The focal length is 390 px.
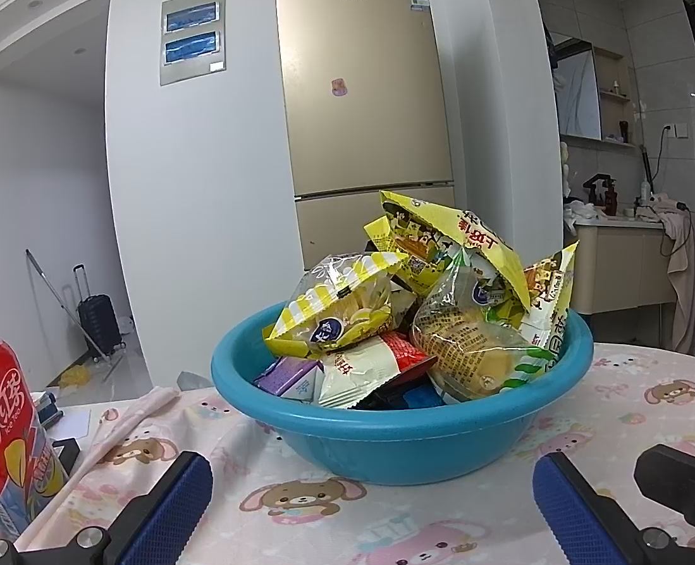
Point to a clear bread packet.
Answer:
[469, 339]

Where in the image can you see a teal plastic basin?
(406, 441)

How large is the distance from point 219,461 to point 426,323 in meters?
0.203

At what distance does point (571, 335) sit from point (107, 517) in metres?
0.410

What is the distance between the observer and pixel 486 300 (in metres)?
0.274

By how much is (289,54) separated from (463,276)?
3.789ft

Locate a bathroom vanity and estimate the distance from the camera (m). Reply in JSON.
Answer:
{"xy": [621, 257], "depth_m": 1.379}

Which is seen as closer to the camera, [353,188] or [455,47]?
[353,188]

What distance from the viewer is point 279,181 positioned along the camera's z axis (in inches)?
65.73

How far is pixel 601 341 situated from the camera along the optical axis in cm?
192.1

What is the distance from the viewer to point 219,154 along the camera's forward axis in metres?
1.617

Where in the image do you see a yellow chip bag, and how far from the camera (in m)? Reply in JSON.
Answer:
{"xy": [456, 231], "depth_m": 0.267}

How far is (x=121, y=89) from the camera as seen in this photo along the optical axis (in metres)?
1.488

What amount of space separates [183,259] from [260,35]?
110.7cm

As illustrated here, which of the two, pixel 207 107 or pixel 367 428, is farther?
pixel 207 107

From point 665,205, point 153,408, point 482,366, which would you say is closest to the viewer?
point 482,366

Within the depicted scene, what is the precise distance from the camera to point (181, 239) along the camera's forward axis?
5.516 feet

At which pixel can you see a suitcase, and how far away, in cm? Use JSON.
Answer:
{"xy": [99, 314], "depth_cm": 270.0}

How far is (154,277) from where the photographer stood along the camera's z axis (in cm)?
170.5

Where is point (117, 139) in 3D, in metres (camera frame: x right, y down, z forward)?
(-1.099, -0.725, 1.545)

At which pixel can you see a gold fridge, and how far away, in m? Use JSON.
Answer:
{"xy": [368, 105], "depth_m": 1.150}

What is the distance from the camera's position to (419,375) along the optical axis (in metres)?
0.242

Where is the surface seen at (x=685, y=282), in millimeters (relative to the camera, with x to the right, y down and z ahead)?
(1632, -78, 1361)
